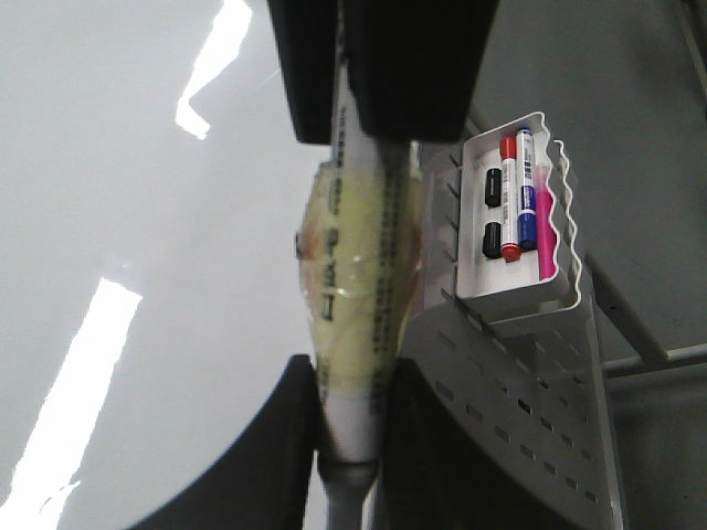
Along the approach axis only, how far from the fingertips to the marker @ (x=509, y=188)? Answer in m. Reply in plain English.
The approach-axis offset between the TCP and the marker @ (x=509, y=188) is 0.397 metres.
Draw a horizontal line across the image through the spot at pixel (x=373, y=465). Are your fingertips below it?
No.
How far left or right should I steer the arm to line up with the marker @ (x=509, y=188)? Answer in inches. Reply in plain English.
The lateral move that lines the hand up with the marker @ (x=509, y=188) is 6.0 inches right.
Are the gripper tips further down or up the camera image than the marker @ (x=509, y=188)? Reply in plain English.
The gripper tips are further down in the camera image.
